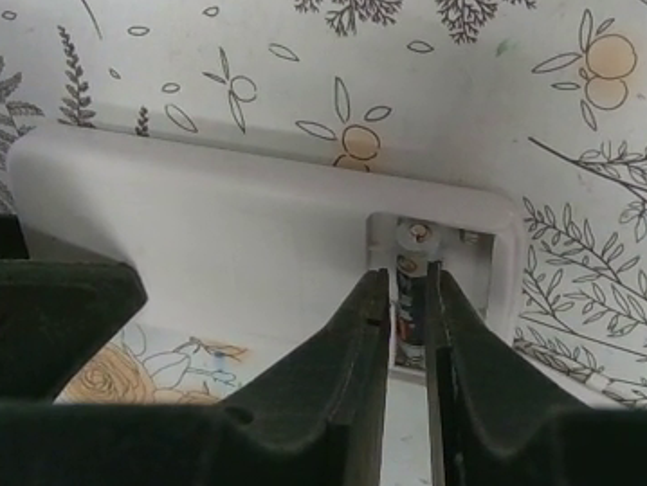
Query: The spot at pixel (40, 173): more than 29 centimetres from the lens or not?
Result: No
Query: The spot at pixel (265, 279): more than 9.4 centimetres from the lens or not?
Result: Yes
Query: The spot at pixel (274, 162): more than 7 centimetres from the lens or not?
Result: Yes
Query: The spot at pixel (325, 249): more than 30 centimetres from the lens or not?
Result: No
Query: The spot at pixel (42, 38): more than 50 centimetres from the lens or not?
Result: No
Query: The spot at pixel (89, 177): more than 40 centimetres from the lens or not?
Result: No
